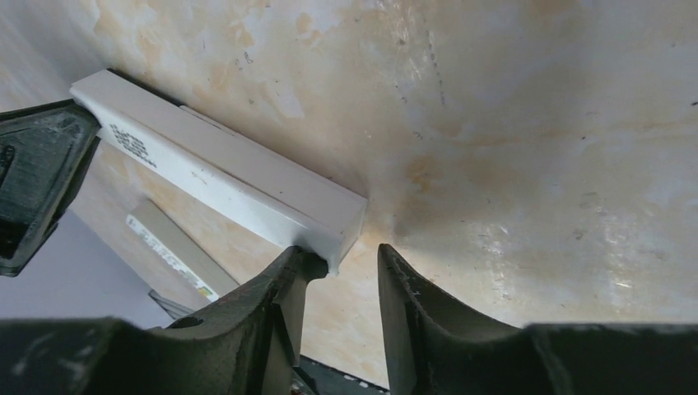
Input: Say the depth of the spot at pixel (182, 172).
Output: approximately 0.154 m
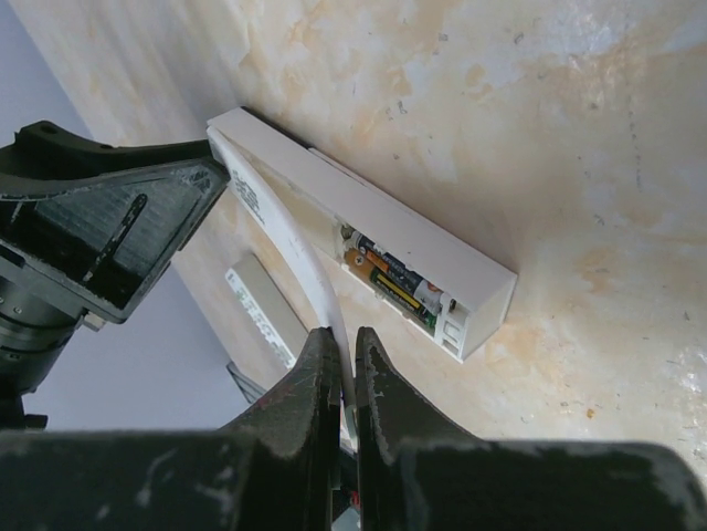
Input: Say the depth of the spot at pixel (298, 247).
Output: approximately 0.161 m
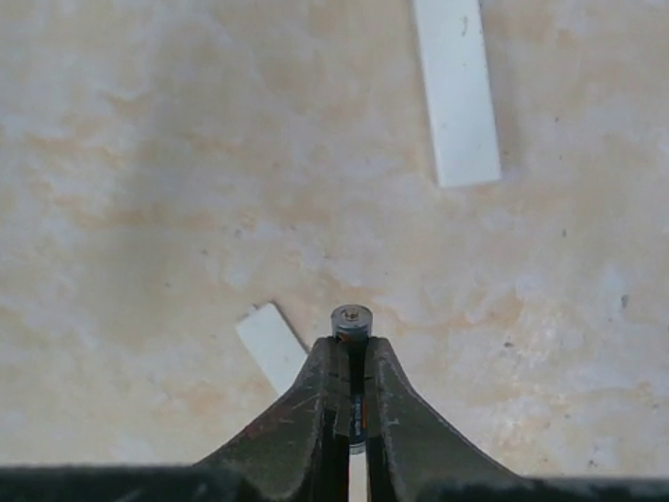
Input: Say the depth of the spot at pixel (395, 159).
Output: approximately 0.294 m
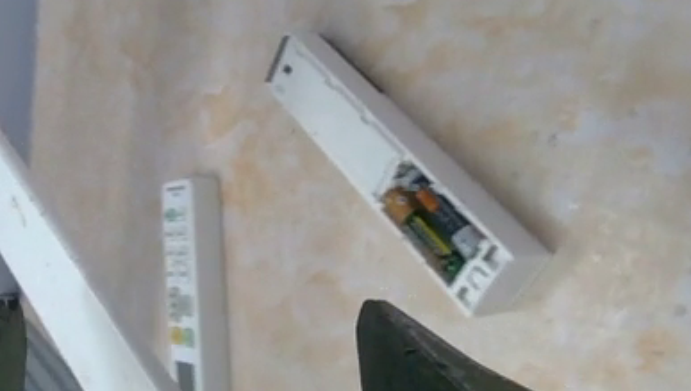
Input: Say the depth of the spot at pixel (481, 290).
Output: approximately 0.270 m
